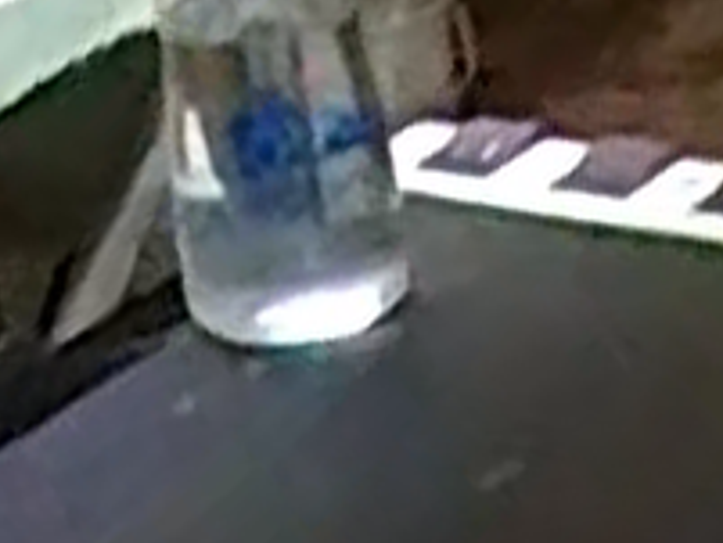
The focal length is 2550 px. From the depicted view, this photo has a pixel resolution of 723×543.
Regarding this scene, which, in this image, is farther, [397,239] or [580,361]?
[397,239]

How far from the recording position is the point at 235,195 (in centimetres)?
100.1

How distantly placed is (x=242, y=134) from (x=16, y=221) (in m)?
0.375

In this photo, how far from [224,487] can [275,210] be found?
5.84 inches

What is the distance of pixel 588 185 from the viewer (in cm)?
115.8

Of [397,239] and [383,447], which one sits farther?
[397,239]

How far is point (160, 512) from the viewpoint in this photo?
88.6 cm

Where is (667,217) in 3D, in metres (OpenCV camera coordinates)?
(0.131, -0.023, 1.102)

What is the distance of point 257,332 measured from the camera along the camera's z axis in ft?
3.285

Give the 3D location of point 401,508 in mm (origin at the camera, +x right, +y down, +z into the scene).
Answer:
(13, 80, 862)

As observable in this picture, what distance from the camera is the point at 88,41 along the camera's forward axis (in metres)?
1.002

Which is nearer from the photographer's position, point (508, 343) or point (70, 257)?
point (508, 343)

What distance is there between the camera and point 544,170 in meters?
1.170

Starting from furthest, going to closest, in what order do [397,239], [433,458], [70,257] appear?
[70,257]
[397,239]
[433,458]

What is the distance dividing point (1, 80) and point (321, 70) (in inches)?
5.00

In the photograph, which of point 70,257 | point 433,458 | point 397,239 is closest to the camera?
point 433,458

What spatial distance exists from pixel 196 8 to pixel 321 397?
167mm

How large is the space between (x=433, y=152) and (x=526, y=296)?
0.690ft

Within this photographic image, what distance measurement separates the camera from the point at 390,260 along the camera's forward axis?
1044mm

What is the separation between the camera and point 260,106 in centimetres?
98.8

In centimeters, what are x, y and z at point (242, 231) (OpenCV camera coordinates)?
(-4.7, -1.6, 101.4)

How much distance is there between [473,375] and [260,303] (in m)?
0.118

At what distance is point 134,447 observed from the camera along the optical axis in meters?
0.933
